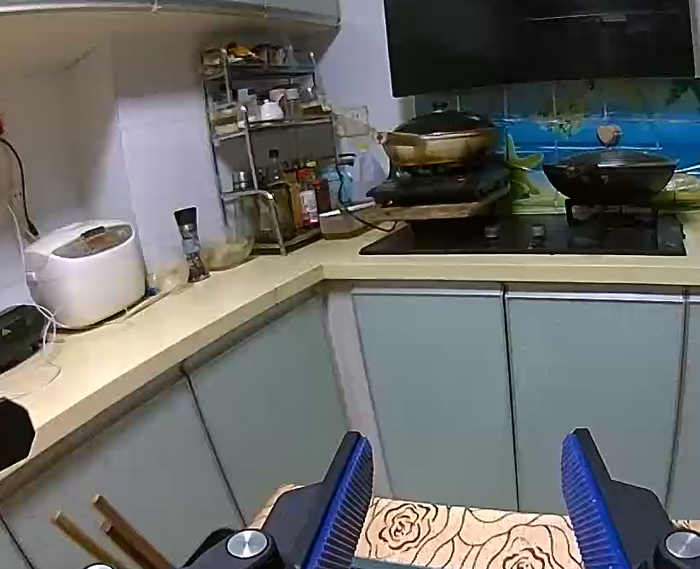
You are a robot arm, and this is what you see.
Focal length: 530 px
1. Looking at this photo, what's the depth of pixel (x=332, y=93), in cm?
About 169.9 centimetres
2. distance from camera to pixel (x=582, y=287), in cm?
About 93.0 centimetres
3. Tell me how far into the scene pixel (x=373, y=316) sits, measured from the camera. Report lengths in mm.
About 1204 millimetres
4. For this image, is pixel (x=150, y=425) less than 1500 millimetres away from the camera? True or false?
True
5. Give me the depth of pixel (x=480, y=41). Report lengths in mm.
About 1286 millimetres
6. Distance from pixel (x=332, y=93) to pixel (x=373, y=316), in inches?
About 34.6 inches
